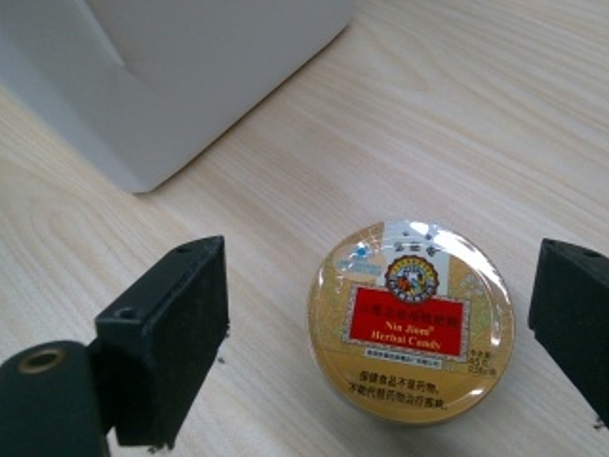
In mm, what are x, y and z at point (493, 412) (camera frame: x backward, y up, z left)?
(-142, -66, -68)

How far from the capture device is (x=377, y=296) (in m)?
0.140

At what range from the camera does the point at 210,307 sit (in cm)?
8.8

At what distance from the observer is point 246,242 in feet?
0.601

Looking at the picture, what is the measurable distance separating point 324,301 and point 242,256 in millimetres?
53

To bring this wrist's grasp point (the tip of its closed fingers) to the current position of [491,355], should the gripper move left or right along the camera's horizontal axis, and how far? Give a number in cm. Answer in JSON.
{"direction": "right", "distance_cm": 4.2}

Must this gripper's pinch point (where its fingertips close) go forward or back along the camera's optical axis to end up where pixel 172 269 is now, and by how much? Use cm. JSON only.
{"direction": "back", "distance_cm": 2.9}

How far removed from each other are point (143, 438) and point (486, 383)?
10.0 centimetres

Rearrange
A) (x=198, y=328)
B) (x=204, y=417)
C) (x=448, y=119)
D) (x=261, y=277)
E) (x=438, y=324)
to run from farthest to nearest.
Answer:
(x=448, y=119) > (x=261, y=277) > (x=204, y=417) > (x=438, y=324) > (x=198, y=328)

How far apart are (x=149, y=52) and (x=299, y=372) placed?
0.126 metres

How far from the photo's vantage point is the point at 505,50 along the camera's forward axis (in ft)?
0.704

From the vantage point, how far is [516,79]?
0.205 metres

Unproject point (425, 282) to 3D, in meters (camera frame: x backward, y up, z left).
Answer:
(-0.140, -0.019, -0.042)

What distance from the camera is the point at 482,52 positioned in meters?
0.216

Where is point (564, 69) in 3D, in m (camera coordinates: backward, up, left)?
(-0.205, 0.083, -0.136)

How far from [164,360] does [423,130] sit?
167mm

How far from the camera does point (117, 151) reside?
162 mm

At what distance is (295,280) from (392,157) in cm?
7.4

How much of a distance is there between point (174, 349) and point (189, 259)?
0.78 inches

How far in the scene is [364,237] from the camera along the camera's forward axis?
150 millimetres

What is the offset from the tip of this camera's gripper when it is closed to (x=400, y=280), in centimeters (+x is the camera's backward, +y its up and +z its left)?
(-3.0, -1.2, -1.5)

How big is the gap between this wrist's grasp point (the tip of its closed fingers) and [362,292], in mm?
34

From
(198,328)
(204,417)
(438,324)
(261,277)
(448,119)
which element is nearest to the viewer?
(198,328)

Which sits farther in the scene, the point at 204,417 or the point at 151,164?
the point at 151,164

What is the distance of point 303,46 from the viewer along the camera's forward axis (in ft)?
0.690

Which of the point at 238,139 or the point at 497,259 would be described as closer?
the point at 497,259

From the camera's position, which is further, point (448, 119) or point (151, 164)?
point (448, 119)
